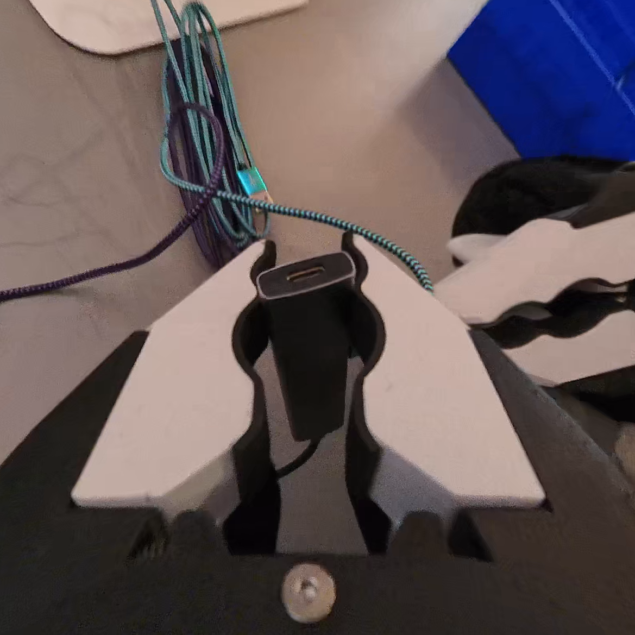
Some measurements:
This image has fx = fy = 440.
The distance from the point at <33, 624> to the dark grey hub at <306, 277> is eight centimetres.
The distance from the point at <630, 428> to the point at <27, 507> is one hundred ninety-eight centimetres.
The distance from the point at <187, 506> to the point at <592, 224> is fifteen centimetres.
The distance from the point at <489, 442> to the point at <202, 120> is twenty-six centimetres.
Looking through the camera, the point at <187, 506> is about seven centimetres away.
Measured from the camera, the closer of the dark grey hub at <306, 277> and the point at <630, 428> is the dark grey hub at <306, 277>.
